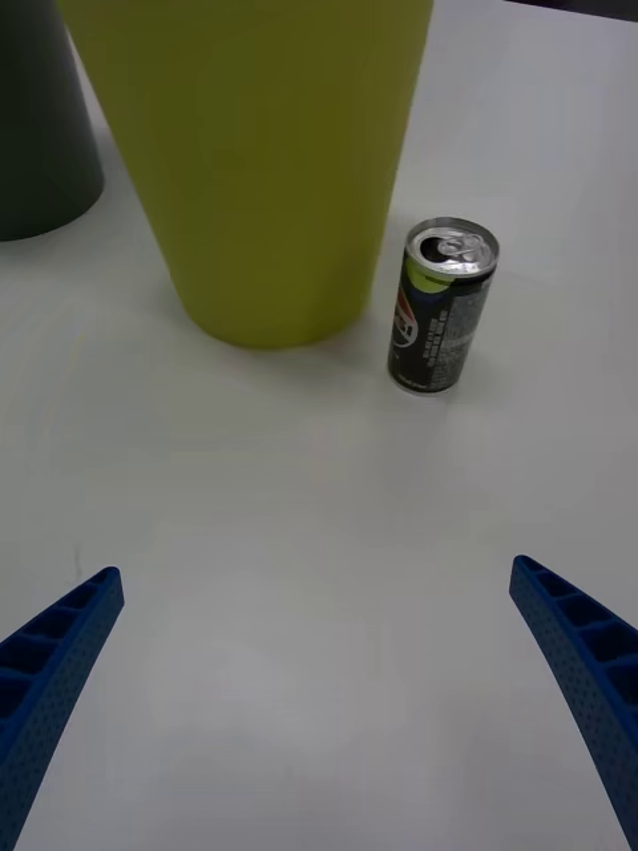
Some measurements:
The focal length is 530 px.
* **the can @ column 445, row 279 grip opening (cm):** 4.8
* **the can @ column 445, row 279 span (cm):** 10.9
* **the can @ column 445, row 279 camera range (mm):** 278
